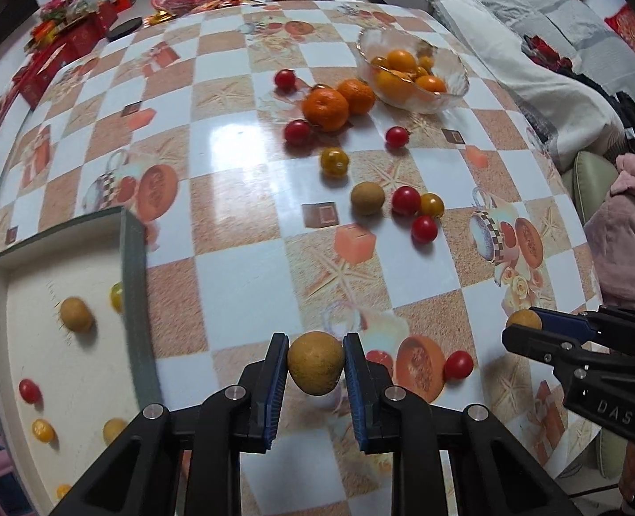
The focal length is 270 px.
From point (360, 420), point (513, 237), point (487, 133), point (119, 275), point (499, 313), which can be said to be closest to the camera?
point (360, 420)

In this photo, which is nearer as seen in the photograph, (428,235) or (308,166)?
(428,235)

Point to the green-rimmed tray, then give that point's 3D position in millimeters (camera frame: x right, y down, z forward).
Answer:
(134, 279), at (-120, 13, 151)

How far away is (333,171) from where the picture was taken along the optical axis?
0.646 feet

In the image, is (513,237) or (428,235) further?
(513,237)

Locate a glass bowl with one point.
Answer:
[456,90]

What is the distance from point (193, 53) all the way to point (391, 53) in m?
0.24

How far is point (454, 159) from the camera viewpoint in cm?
23.3

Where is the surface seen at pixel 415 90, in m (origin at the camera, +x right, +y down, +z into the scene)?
(0.087, -0.149, 0.199)

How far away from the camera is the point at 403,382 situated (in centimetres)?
17.0

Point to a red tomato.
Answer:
(30, 390)

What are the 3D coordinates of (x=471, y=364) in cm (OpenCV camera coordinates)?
(11.0, 7.4, 16.2)

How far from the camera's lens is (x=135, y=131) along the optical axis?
0.21m

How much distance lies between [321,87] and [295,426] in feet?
0.90

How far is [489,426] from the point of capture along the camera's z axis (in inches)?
2.15

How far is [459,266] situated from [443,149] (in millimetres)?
121

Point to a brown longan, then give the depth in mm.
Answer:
(315, 364), 104 mm

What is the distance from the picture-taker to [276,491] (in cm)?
13.7

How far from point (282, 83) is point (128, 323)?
0.795 ft

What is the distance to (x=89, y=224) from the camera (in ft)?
0.50

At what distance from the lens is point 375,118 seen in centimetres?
23.6
